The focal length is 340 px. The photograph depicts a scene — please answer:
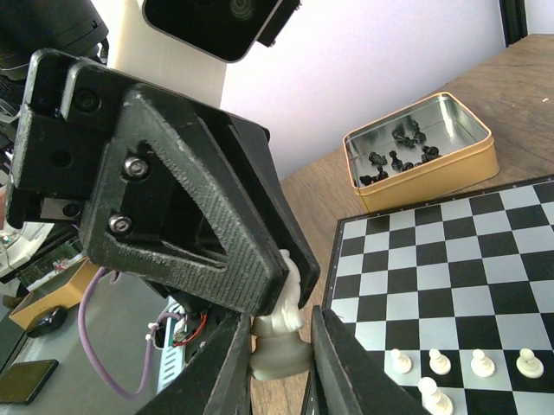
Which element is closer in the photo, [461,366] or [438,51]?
[461,366]

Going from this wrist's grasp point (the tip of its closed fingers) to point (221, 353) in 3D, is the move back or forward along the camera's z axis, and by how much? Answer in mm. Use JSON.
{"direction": "back", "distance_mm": 30}

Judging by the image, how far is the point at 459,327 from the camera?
296 millimetres

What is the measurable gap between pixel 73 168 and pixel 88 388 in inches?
21.09

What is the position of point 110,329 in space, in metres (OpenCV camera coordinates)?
(-0.303, 0.225, 0.614)

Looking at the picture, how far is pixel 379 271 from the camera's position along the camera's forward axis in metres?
0.388

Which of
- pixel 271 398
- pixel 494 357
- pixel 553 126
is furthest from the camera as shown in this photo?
pixel 553 126

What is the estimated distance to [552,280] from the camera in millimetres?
287

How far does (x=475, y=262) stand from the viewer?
335 millimetres

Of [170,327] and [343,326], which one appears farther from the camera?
[170,327]

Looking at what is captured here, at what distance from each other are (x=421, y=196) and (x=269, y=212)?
1.309 feet

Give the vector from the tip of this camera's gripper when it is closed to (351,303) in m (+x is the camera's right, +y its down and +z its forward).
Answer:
(0.082, 0.073, 0.279)

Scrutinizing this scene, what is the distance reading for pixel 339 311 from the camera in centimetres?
37.4

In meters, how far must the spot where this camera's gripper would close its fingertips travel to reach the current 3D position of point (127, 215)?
0.064

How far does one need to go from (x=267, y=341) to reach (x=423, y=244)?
344 millimetres

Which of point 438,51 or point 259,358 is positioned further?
point 438,51

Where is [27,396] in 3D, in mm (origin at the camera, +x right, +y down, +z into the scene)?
(-413, 315, 558)

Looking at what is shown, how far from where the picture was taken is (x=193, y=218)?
0.136 m

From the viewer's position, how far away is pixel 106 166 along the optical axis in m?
0.115

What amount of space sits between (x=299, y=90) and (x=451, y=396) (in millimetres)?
596

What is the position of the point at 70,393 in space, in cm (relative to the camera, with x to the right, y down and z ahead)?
(-32.2, 29.4, 52.6)

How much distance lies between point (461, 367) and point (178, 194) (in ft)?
0.892

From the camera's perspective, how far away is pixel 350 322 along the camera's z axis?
35.6 centimetres

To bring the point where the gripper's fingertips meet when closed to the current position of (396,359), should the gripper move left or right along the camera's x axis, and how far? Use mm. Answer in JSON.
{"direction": "right", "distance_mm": 105}

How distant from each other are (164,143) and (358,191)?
15.36 inches

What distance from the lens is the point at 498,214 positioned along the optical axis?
1.195ft

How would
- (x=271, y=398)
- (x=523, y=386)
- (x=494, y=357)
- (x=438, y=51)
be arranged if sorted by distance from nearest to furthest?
(x=523, y=386), (x=494, y=357), (x=271, y=398), (x=438, y=51)
